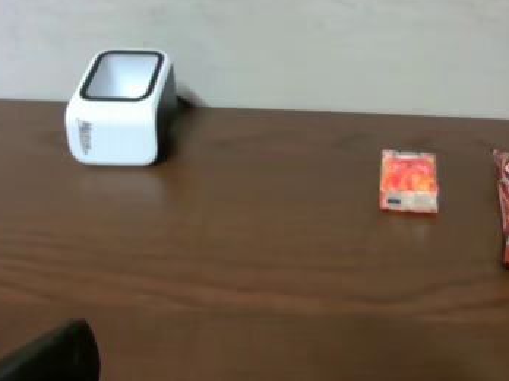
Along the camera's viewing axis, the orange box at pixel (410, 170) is 44 centimetres out.
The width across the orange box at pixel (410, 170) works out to 5 centimetres.
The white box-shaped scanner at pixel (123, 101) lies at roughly 46 centimetres from the camera.
